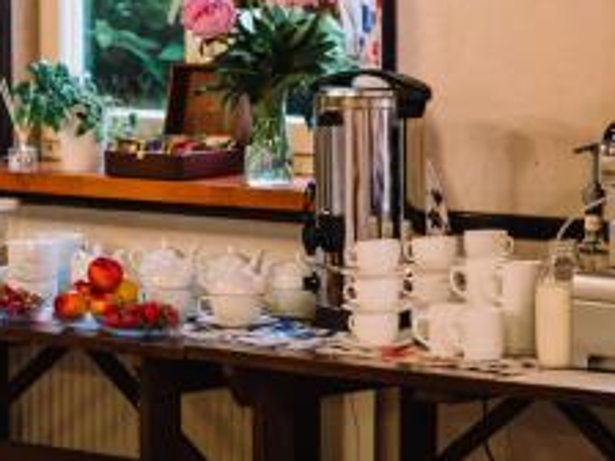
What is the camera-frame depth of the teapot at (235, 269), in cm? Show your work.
Edge pixels: (200, 277), (262, 277)
Actual size across the line of sight ~ 13.8 cm
Size in pixels = 262 - 200 = 62 px
Focal length ~ 2420 px
Depth = focal length * actual size / size in pixels = 2420 * 13.8 / 62 = 538.6 cm
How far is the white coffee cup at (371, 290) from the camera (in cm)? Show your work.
Edge pixels: (345, 293), (403, 292)
Actual size across the line of sight ~ 12.1 cm
Size in pixels = sqrt((403 - 345)**2 + (293 - 292)**2) = 58 px
Depth = focal length * actual size / size in pixels = 2420 * 12.1 / 58 = 504.9 cm
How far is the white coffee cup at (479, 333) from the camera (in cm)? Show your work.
Edge pixels: (482, 304), (482, 362)
Actual size across the line of sight ~ 11.7 cm
Size in pixels = 362 - 304 = 58 px
Depth = focal length * actual size / size in pixels = 2420 * 11.7 / 58 = 488.2 cm
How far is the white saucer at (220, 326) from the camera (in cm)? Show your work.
Edge pixels: (193, 323), (277, 323)
Actual size across the line of sight ~ 19.0 cm
Size in pixels = 277 - 193 = 84 px
Depth = focal length * actual size / size in pixels = 2420 * 19.0 / 84 = 547.4 cm
